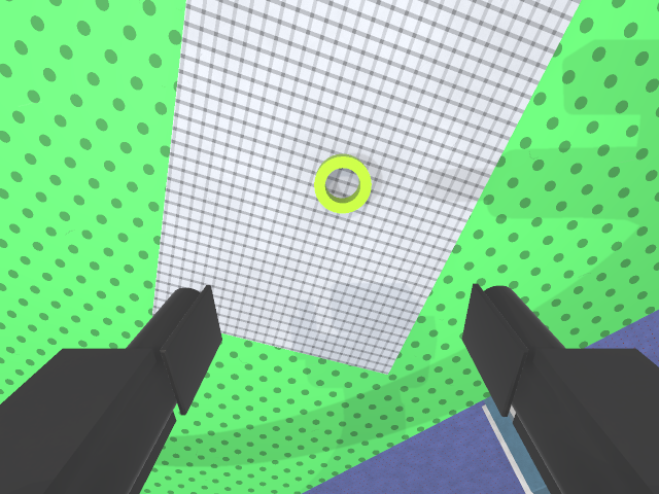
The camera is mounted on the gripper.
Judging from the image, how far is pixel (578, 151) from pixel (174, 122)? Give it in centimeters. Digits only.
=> 36.8
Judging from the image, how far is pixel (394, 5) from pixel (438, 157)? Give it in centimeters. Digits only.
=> 12.5
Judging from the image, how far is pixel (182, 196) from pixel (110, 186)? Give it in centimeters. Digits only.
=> 7.0
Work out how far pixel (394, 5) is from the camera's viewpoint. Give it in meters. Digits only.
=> 0.244
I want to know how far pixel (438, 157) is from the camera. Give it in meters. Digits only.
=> 0.290
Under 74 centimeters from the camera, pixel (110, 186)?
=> Yes
